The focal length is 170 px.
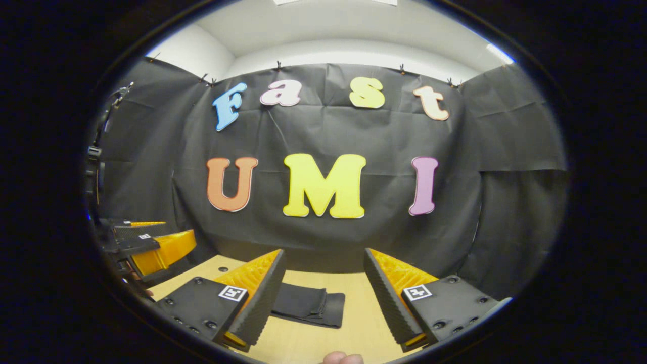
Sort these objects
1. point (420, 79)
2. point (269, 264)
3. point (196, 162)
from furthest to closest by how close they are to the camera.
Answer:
point (420, 79) → point (196, 162) → point (269, 264)

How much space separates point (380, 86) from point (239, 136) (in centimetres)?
88.1

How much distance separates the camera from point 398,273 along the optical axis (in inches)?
3.66

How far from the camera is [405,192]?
674 mm

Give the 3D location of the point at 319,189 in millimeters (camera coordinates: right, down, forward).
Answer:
(-24, 18, 688)

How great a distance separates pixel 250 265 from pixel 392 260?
116 mm

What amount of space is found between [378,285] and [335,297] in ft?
1.778

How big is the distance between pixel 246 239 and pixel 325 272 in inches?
17.13

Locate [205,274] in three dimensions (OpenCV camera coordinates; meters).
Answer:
(-0.568, 0.478, 0.500)

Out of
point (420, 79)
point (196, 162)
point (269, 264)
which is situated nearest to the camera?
point (269, 264)

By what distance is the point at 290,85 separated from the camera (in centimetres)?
75.9

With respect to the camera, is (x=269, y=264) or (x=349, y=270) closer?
(x=269, y=264)

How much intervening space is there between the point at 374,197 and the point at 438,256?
0.565 meters

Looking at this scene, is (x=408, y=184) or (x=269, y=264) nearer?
(x=269, y=264)

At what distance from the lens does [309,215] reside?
0.691 meters

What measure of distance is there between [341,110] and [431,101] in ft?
2.065

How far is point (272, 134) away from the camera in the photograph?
2.376ft

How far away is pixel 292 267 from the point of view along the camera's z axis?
0.719m

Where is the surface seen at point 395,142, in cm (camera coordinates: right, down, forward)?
(34.9, -24.5, 72.4)

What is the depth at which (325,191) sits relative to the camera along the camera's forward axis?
687mm

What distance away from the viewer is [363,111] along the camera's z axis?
29.98 inches

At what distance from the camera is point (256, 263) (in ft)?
0.371

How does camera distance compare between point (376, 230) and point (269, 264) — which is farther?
point (376, 230)
